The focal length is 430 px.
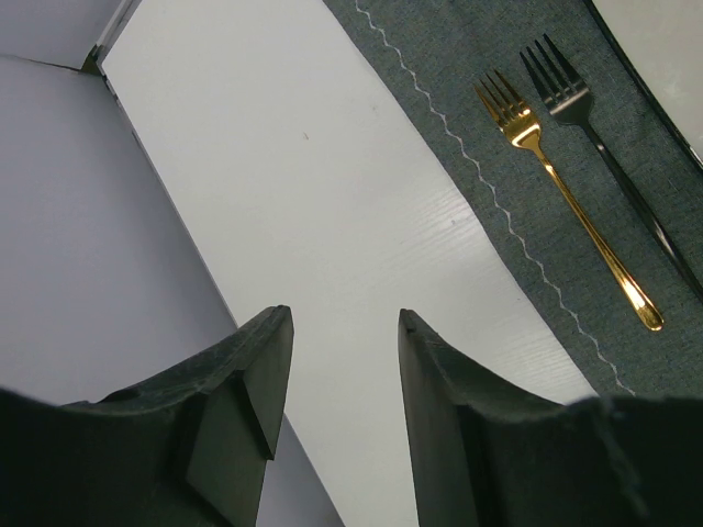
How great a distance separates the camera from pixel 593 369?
1.033 ft

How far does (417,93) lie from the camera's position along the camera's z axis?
13.31 inches

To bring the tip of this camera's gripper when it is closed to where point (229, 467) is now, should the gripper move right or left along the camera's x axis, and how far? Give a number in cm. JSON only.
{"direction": "left", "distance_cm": 1.9}

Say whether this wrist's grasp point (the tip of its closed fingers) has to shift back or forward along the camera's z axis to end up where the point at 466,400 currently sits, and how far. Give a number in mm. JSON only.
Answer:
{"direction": "back", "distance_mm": 78}

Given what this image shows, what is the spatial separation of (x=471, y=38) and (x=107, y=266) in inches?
16.28

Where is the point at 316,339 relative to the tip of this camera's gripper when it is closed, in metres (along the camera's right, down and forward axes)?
(-0.036, 0.057, 0.289)

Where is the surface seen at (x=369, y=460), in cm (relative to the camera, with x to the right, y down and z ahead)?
(1.4, 19.7, 43.6)

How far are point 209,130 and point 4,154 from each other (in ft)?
0.663

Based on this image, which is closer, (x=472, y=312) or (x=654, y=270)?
(x=654, y=270)

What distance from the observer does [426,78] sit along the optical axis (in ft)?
1.091

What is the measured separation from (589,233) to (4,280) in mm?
482

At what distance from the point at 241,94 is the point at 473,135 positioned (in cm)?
23.6

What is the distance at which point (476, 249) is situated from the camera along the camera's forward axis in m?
0.342

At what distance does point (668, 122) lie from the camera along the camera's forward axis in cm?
26.3

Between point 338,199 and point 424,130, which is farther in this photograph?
point 338,199

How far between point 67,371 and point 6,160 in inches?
8.85

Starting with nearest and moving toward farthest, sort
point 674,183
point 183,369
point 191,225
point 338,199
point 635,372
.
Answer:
point 183,369
point 674,183
point 635,372
point 338,199
point 191,225

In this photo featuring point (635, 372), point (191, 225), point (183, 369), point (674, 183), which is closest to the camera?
point (183, 369)

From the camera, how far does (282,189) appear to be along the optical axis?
1.383ft

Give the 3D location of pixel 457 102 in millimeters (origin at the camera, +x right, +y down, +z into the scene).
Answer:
(77, -125, 324)

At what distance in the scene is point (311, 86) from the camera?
0.384 metres

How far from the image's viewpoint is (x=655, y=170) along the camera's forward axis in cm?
27.6

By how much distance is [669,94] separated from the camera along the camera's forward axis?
25.8 cm

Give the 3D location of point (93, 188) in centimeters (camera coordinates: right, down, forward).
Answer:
(-29.9, -9.1, 48.5)

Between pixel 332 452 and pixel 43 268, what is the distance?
0.341 m

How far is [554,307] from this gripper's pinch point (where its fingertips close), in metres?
0.230
